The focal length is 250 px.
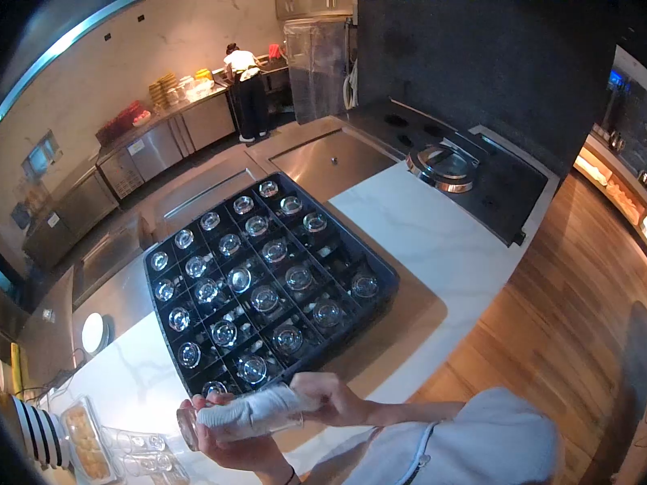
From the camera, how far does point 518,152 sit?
101.7 centimetres

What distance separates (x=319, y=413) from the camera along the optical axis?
253 mm

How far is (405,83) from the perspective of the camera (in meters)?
1.509

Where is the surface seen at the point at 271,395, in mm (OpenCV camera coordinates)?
(-60, 168, 235)

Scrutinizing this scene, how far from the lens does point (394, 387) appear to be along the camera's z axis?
0.456 metres

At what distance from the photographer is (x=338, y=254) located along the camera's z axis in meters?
0.662

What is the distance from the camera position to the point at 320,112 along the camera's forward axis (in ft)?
8.298

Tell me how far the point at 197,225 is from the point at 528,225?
45.21 inches

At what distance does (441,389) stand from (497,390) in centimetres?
109.3

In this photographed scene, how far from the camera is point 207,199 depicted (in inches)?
42.35

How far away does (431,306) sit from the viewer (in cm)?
56.3

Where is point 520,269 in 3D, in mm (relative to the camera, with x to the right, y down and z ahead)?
(1643, 234, 1603)

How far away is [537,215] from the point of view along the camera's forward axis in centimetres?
76.0

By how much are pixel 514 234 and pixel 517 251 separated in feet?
0.249

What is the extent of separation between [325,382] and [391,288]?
12.49 inches

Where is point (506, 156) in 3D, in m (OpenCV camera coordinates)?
(0.949, -0.460, 0.993)
